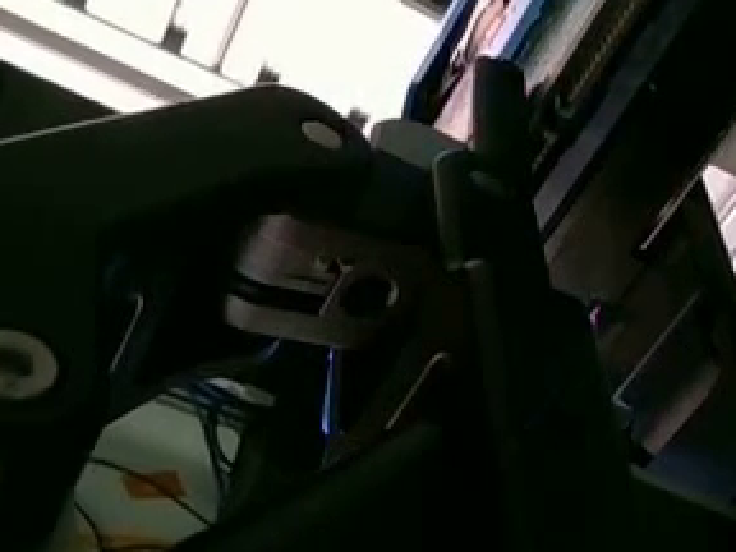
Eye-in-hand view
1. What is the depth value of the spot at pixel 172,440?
152.4 cm.
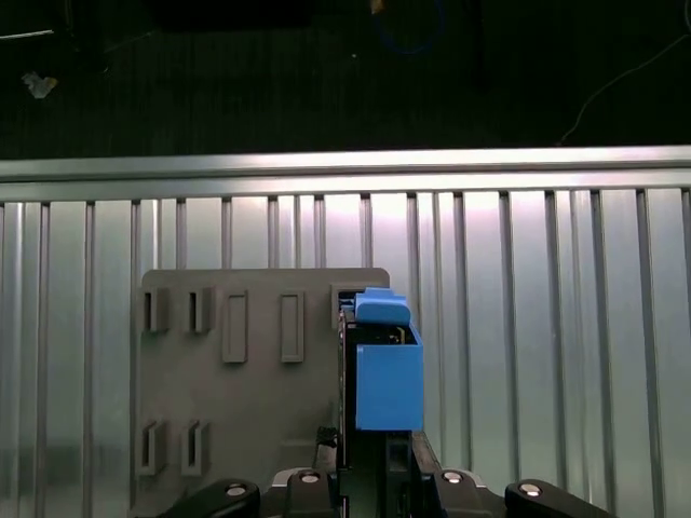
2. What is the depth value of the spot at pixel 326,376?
35.0 cm.
